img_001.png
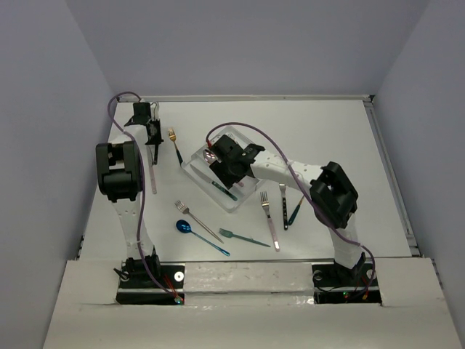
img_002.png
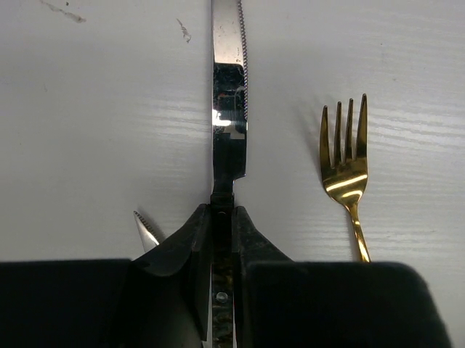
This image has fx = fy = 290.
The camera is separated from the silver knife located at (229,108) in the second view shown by 134 mm.
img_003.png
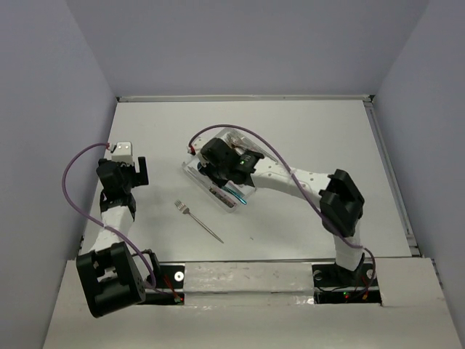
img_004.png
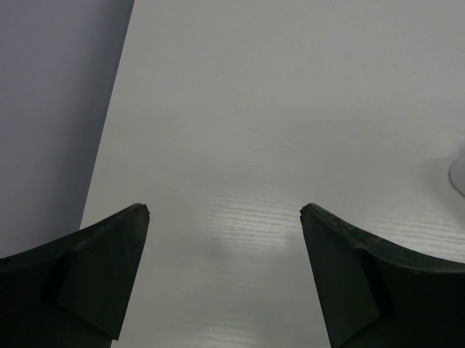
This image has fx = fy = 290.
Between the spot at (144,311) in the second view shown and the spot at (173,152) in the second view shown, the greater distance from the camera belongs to the spot at (173,152) in the second view shown.
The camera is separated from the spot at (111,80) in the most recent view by 312 mm.
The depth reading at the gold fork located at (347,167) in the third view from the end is 140 mm.
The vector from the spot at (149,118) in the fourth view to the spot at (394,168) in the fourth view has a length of 230 mm.
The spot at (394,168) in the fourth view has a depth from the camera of 239 mm.
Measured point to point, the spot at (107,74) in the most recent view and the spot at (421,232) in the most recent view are 342 mm apart.
